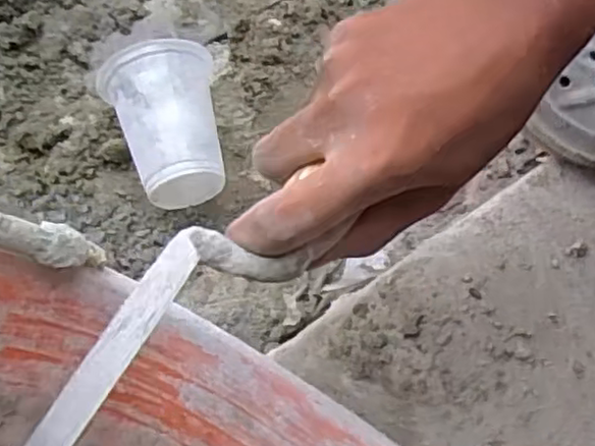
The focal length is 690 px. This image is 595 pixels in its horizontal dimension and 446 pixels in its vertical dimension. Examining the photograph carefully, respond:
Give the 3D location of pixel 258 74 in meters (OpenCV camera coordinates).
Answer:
(-0.032, -0.121, 0.558)

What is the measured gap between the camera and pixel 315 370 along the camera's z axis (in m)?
0.390

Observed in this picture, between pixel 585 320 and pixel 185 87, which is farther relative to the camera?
pixel 185 87

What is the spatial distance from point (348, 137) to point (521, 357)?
0.202 metres

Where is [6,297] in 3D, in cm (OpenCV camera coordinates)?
(-12.7, 3.3, 29.6)

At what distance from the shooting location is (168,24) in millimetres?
588

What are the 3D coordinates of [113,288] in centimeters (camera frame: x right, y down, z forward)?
(-9.1, 3.3, 33.8)

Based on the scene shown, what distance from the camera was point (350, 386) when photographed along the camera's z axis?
0.388m

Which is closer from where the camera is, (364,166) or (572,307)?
(364,166)

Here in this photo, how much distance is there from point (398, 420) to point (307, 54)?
0.326m

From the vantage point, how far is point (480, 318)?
0.400 m

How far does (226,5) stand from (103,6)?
104mm

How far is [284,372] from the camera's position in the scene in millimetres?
376

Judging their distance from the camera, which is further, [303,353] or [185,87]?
[185,87]

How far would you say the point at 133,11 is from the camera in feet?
1.922

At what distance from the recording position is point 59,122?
545 millimetres

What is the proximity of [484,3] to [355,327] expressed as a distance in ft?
0.649

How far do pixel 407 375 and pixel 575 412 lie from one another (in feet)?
0.308

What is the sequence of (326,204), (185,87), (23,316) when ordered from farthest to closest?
(185,87) → (23,316) → (326,204)

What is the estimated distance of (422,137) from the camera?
25.6cm

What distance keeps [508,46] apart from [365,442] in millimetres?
207

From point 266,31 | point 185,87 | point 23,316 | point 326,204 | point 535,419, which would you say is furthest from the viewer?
point 266,31

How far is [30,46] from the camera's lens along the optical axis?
55.6 centimetres
